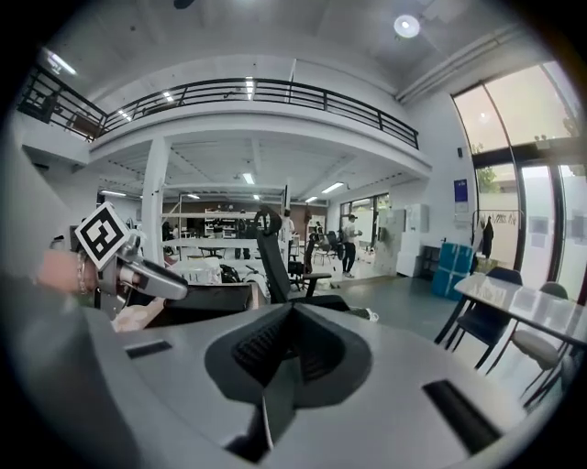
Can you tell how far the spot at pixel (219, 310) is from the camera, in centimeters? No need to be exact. 29 cm
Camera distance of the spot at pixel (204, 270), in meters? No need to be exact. 1.78 m
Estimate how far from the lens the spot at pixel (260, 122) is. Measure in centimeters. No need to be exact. 163 cm
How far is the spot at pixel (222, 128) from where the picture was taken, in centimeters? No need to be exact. 154 cm
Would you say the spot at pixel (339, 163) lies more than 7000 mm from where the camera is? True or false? false
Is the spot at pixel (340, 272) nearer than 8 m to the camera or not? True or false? true
